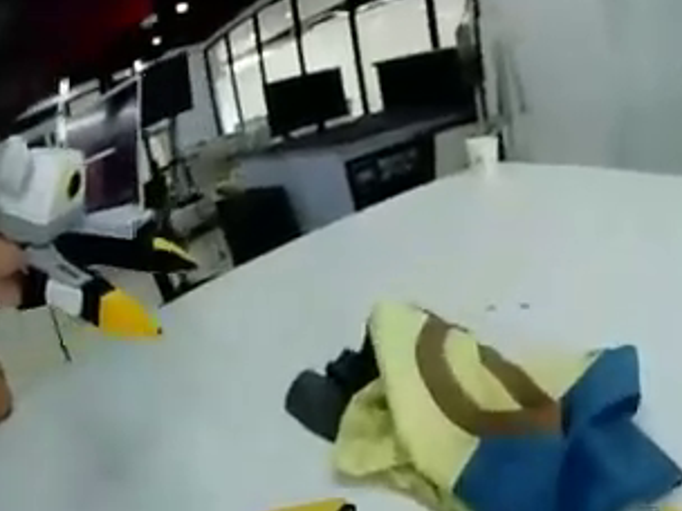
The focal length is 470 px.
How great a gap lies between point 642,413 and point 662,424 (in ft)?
0.061

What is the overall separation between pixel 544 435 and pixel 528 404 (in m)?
0.038

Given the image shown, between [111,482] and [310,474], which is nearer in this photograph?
[310,474]

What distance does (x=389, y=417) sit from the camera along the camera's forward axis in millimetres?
348

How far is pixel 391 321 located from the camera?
362 mm

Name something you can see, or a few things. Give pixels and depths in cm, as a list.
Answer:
- garment [492, 433]: 28.5 cm

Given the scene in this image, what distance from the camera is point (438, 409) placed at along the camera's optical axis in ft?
1.016

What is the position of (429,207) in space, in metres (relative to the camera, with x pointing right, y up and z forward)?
(0.167, 0.093, 0.896)

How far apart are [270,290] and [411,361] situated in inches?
16.69

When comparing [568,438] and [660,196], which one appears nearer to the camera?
[568,438]

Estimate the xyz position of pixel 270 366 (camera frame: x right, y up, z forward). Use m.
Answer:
(-0.080, -0.117, 0.505)

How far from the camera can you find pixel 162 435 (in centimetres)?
44.1

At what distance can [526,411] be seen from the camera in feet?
0.978

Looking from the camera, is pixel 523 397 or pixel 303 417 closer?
pixel 523 397

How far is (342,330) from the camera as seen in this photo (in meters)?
0.530

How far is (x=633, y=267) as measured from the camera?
45.3cm

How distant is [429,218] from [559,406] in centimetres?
57.0

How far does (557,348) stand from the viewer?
37.2 cm
